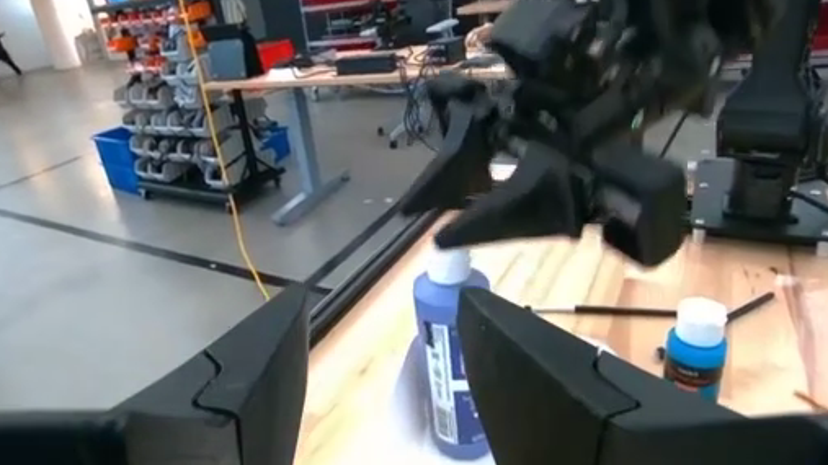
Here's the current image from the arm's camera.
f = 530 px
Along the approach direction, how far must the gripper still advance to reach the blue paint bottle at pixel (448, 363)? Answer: About 7.7 inches
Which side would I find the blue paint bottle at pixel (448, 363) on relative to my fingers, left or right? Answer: Right
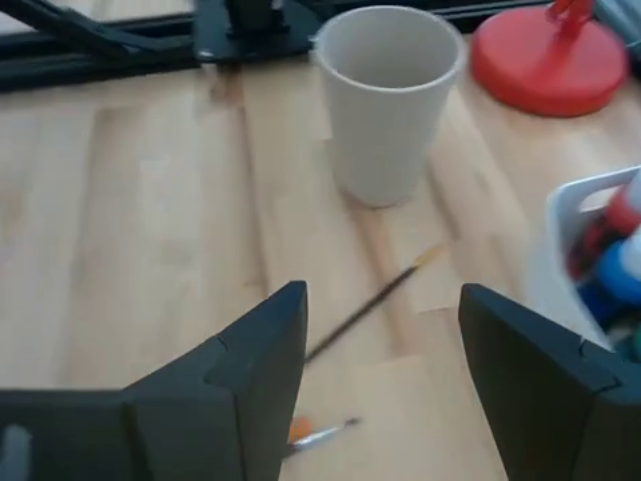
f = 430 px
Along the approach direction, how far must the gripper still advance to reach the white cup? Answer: About 6.2 inches
